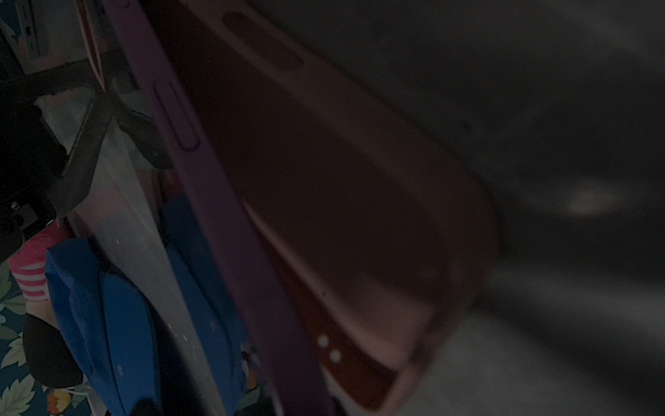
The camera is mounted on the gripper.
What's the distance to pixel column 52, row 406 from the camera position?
Maybe 0.768 metres.
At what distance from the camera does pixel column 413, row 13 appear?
Roughly 0.081 metres.
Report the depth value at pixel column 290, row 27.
Around 0.101 metres.
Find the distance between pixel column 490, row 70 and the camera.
0.077 metres or so.
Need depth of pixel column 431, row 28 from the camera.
Somewhere near 0.080 metres.
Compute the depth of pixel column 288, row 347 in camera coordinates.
0.081 metres, roughly.
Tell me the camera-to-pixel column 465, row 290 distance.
Roughly 0.090 metres.
